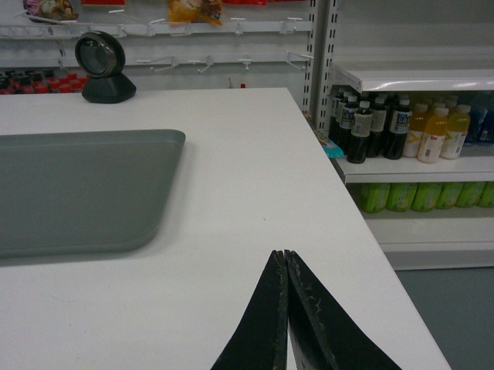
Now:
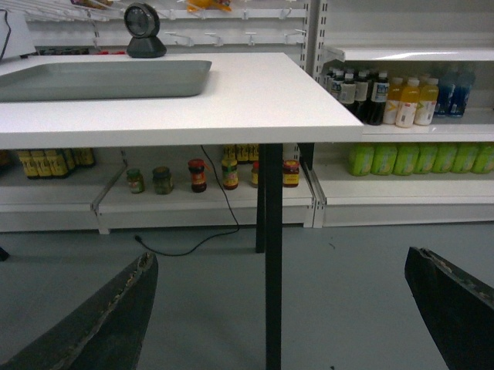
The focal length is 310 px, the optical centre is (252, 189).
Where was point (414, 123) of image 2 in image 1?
[440, 157]
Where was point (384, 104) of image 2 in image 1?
[404, 135]
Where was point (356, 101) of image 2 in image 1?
[372, 132]
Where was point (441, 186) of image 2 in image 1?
[468, 226]
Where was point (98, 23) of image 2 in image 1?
[63, 40]
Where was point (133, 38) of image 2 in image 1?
[90, 78]
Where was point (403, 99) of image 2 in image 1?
[428, 130]
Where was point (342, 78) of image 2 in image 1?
[355, 105]
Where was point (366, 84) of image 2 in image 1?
[384, 112]
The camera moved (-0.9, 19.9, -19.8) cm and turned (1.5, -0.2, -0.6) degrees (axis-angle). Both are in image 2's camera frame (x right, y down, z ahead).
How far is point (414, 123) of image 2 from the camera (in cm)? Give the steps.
Match in image 1: (440, 157)
Lens distortion: small
With the camera's turn undone = (440, 157) rotated by (-1.5, 0.2, 0.6) degrees = (441, 167)
Disparity in y = 167 - 123 = 44 px
Pixels from centre = 167 - 189 = -22 px
Depth = (focal length * move down - pixels from centre * move ahead) / disparity = (310 * 19.9 - (-22) * (-19.8)) / 44 = (6169 - 435.6) / 44 = 5733.4 / 44 = 130.3 cm
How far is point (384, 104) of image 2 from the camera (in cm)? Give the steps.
Match in image 1: (404, 135)
Lens distortion: small
With the camera's turn undone = (404, 135) rotated by (-1.5, 0.2, 0.6) degrees = (405, 145)
Disparity in y = 145 - 104 = 41 px
Pixels from centre = 145 - 189 = -44 px
Depth = (focal length * move down - pixels from centre * move ahead) / disparity = (310 * 19.9 - (-44) * (-19.8)) / 41 = (6169 - 871.2) / 41 = 5297.8 / 41 = 129.2 cm
